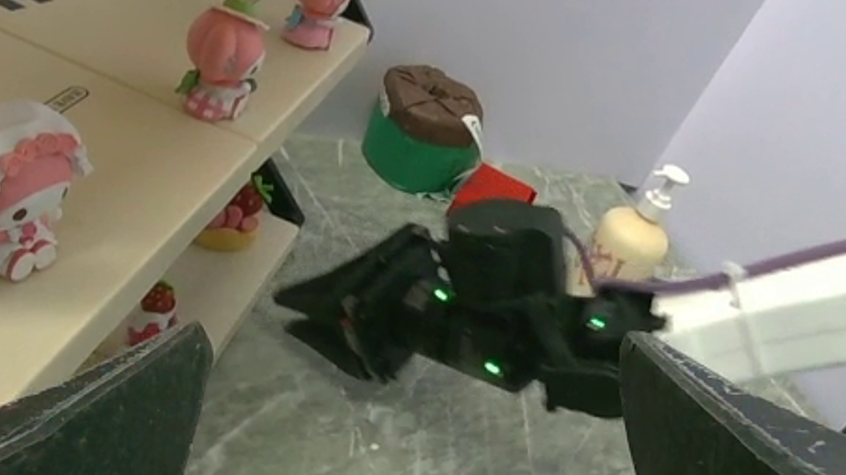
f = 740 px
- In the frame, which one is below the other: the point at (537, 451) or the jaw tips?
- In the frame, the point at (537, 451) is below the jaw tips.
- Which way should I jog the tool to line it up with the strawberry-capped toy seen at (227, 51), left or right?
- My answer: left.
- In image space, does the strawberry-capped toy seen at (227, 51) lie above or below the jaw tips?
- In the photo, the strawberry-capped toy seen at (227, 51) is above the jaw tips.
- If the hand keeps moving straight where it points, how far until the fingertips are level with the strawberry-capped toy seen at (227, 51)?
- 0.226 m from the fingertips.
